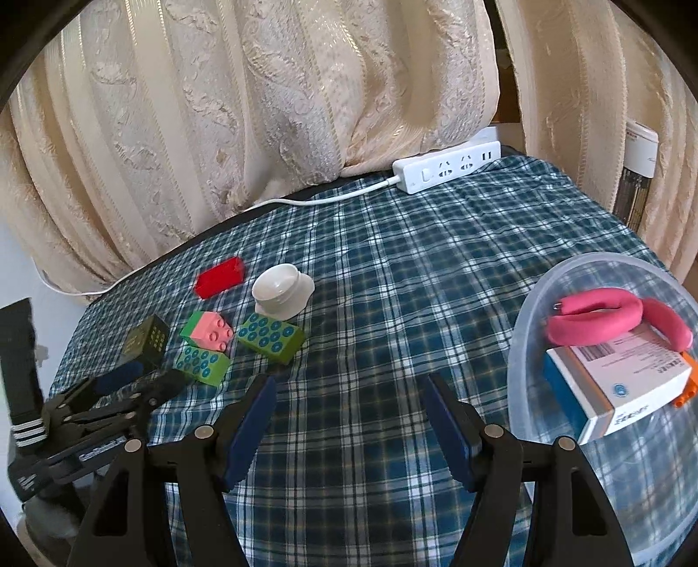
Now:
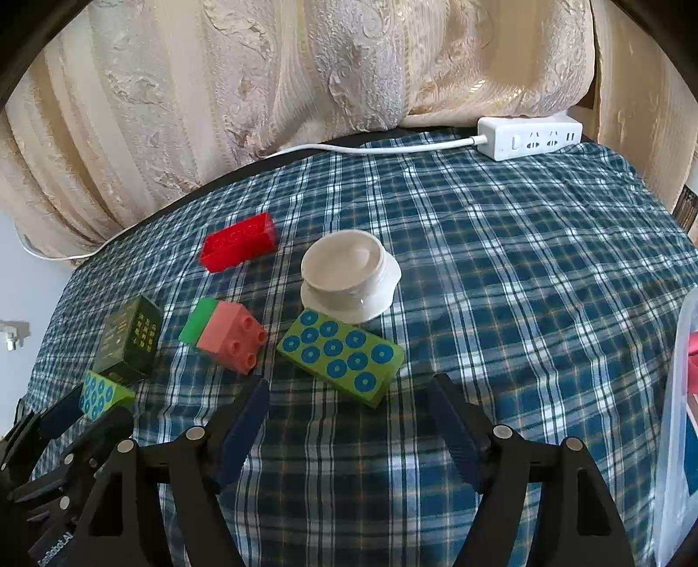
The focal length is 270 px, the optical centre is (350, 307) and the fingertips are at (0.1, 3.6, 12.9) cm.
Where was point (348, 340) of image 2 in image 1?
[272, 326]
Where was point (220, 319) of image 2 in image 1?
[204, 321]
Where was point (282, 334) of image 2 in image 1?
[239, 329]
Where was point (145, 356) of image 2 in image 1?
[157, 354]
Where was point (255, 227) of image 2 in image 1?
[230, 266]
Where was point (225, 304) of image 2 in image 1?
[208, 313]
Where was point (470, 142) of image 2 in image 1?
[386, 183]
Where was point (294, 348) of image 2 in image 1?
[244, 334]
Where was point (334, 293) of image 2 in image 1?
[267, 301]
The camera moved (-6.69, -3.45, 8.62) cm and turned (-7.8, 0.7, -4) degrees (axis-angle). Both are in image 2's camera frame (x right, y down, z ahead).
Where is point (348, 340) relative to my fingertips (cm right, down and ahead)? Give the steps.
Same point in image 1: (272, 326)
Lens distortion: small
Without the rotation = (272, 326) rotated by (7.8, -0.7, 4) degrees = (268, 284)
Parallax in x = 268 - 348 = -80 px
Pixels from centre = 268 - 350 = -82 px
Depth = (focal length * move right - pixels from centre * move ahead) / parallax = (270 * (-6.69) - (-82) * 8.62) / (-80) = (-1806.3 - (-706.84)) / (-80) = -1099.46 / (-80) = 13.7 cm
Right of the camera = (x - centre x) * depth / focal length = (348 - 350) * 13.7 / 270 = -0.1 cm
Down from the camera = (y - centre y) * depth / focal length = (340 - 307) * 13.7 / 270 = 1.7 cm
From the fingertips = (right, down, depth) - fingertips = (-0.1, 1.7, 13.7) - (0.1, 3.6, 12.9) = (-0.2, -1.9, 0.8) cm
Would closing now pinch that exact spot? maybe
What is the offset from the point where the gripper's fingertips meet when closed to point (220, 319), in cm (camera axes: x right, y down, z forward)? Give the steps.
Same point in image 1: (204, 321)
Lens distortion: large, but it has little effect on this depth
Without the rotation = (204, 321) rotated by (7.8, -0.7, 4) degrees = (200, 274)
Parallax in y = 274 - 319 = -45 px
Pixels from centre = 274 - 307 = -33 px
Depth = (focal length * move down - pixels from centre * move ahead) / parallax = (270 * (-3.45) - (-33) * 8.62) / (-45) = (-931.5 - (-284.46)) / (-45) = -647.04 / (-45) = 14.4 cm
Right of the camera: about -7.6 cm
Down from the camera: about 0.7 cm
From the fingertips = (right, down, depth) - fingertips = (-7.6, 0.7, 14.4) - (0.1, 3.6, 12.9) = (-7.7, -2.9, 1.5) cm
Would closing now pinch that exact spot? no
